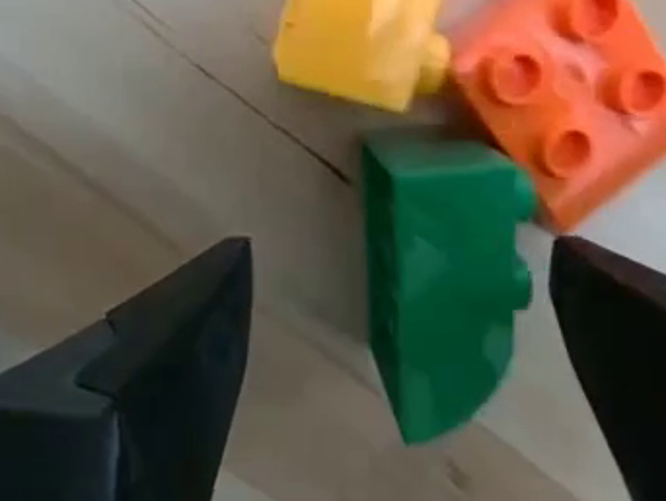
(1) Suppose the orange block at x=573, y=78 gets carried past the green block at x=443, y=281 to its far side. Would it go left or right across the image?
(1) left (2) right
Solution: 1
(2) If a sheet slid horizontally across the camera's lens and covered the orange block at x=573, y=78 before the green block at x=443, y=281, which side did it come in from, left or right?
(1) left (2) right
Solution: 2
